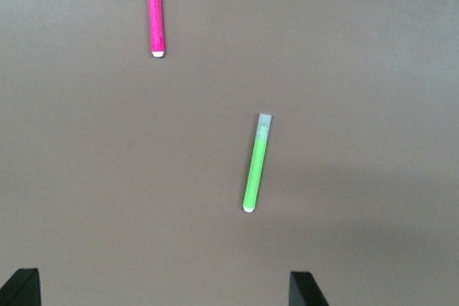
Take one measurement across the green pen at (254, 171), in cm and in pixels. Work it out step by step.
Physical size ≈ 13.5 cm
Edge pixels: (247, 212), (266, 113)
Size in pixels = √((266 - 247)² + (212 - 113)²) = 101 px
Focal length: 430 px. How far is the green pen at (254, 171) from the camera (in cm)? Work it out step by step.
Depth = focal length × physical size / size in pixels = 430 × 13.5 / 101 = 57.5 cm
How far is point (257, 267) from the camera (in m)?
0.591
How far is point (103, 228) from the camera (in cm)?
58.3
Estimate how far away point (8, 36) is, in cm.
54.1
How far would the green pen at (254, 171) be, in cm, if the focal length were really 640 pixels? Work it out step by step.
Depth = focal length × physical size / size in pixels = 640 × 13.5 / 101 = 85.5 cm
